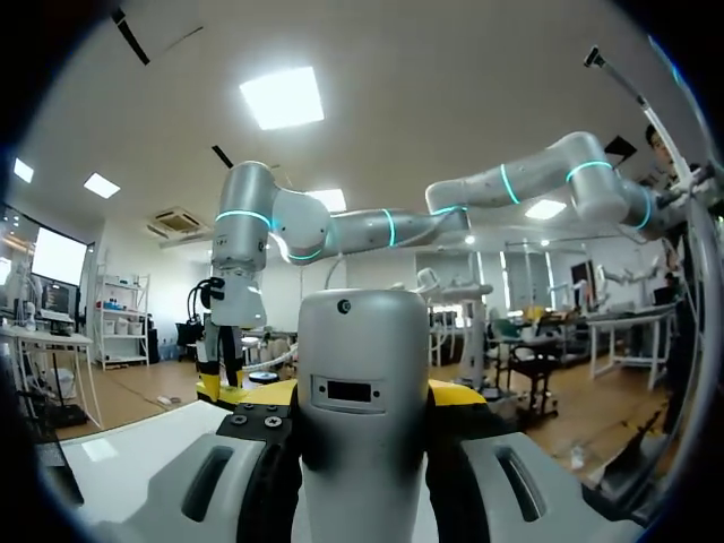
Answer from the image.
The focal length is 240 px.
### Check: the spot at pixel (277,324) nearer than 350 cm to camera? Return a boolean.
false

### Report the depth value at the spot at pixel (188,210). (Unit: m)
That's 2.859 m.

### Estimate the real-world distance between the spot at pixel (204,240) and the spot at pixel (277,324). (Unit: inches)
They're about 89.2 in apart.

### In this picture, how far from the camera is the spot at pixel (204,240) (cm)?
Estimated at 377.6 cm.

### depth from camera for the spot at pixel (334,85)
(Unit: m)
It's about 1.368 m away.

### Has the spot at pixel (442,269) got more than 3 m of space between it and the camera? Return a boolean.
true

